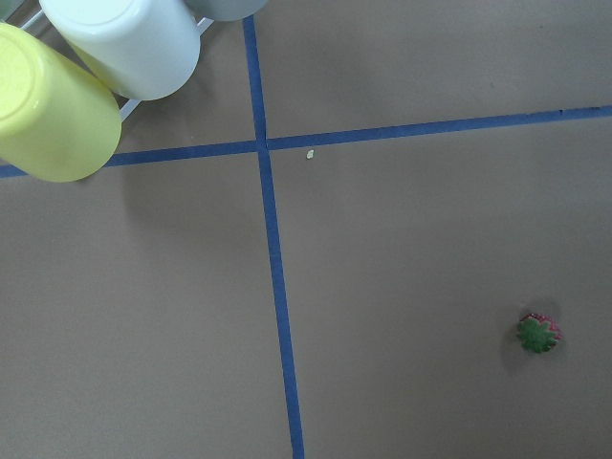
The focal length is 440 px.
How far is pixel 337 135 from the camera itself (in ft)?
1.241

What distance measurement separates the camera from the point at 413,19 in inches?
15.21

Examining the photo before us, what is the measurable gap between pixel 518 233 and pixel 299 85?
22.8 centimetres

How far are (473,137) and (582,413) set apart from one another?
257 mm

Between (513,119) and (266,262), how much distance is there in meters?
0.249

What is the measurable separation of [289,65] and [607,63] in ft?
0.938

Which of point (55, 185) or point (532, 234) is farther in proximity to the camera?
point (532, 234)

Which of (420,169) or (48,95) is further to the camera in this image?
(420,169)

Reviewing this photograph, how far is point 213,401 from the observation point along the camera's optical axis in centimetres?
36.3

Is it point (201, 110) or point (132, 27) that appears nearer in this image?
point (132, 27)

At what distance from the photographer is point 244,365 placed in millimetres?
365

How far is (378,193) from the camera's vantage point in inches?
14.90

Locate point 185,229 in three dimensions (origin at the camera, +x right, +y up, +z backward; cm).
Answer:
(-10.0, 0.2, -36.6)

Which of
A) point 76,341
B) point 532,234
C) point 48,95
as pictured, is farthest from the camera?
point 532,234

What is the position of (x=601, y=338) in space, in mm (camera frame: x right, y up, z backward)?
(257, -93, -386)

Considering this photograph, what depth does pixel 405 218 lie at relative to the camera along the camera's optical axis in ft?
1.244

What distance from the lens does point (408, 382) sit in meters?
0.374

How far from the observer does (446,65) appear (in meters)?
0.387

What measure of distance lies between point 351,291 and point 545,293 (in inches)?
6.68

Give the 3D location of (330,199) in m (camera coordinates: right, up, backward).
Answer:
(0.020, 0.028, -0.376)

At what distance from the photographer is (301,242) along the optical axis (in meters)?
0.373

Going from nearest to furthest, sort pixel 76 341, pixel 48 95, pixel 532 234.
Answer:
1. pixel 48 95
2. pixel 76 341
3. pixel 532 234

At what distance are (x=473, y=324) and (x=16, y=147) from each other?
0.351 metres
